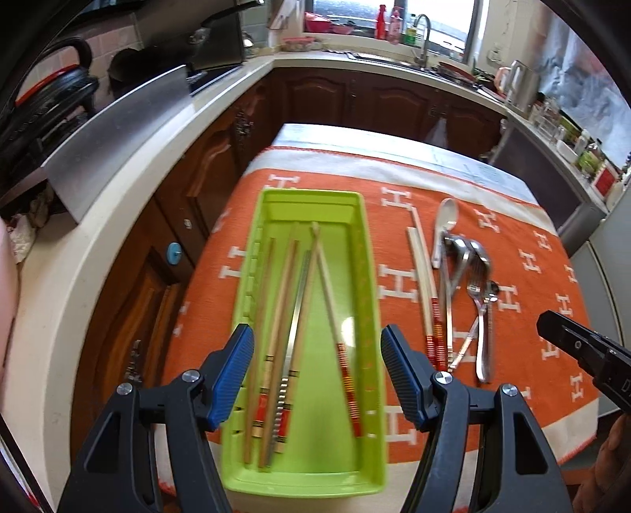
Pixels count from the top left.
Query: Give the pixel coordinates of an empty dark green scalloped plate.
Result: This image doesn't seem to have an empty dark green scalloped plate in it.
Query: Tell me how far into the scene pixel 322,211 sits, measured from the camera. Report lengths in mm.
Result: about 293 mm
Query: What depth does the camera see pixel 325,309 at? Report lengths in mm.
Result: about 243 mm
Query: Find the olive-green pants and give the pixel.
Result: I don't see the olive-green pants anywhere in the frame.
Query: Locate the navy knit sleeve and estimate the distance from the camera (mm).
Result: No navy knit sleeve in view, so I can't say.
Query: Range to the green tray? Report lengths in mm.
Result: about 155 mm
